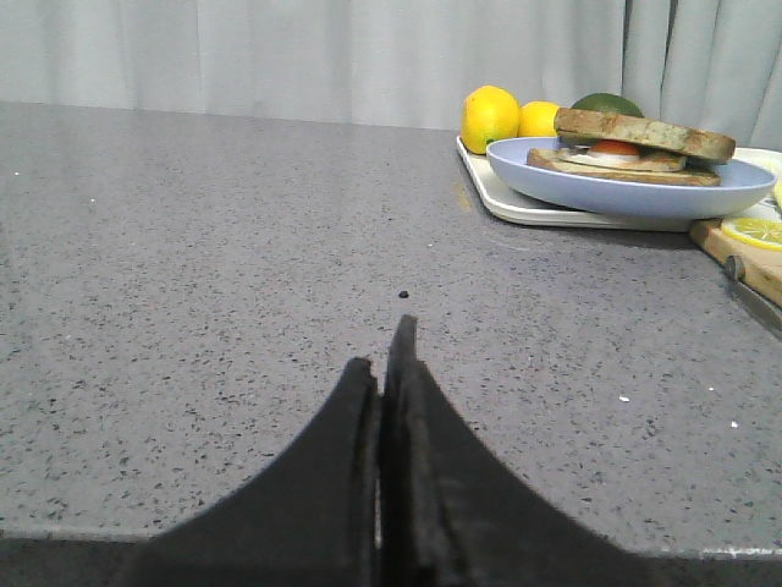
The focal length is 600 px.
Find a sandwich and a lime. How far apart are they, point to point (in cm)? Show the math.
Sandwich: pixel (606, 146), depth ≈ 49.7 cm
Lime: pixel (595, 100), depth ≈ 63.7 cm
Offset across the image ≈ 8.5 cm
Depth offset = 63.7 - 49.7 = 14.0 cm
Total distance = √(offset across the image² + depth offset²) = √(8.5² + 14.0²) = 16.4 cm
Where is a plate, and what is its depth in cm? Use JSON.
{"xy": [631, 204], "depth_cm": 41.3}
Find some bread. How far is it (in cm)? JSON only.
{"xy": [539, 158], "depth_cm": 53.5}
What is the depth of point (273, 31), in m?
0.709
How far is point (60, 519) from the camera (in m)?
0.187
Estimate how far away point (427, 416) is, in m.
0.093
